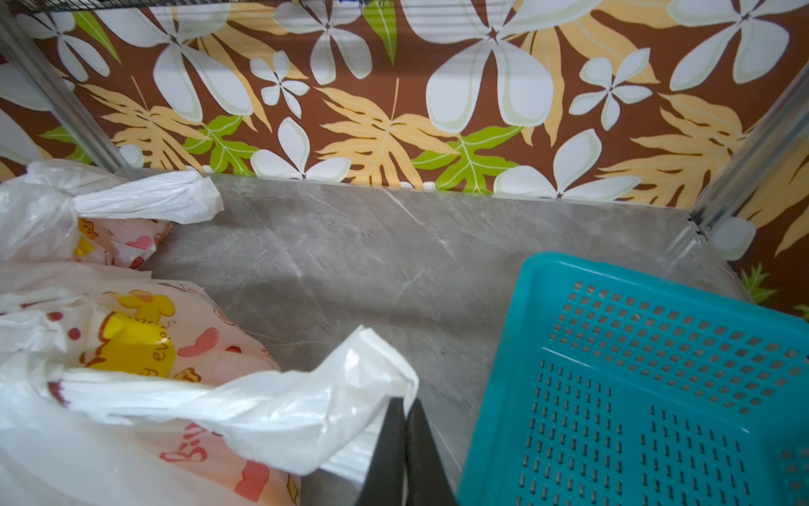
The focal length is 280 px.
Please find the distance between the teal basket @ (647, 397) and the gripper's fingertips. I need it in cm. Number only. 31.1
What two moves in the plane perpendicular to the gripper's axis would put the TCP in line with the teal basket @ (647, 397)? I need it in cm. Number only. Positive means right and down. (23.8, 15.5)
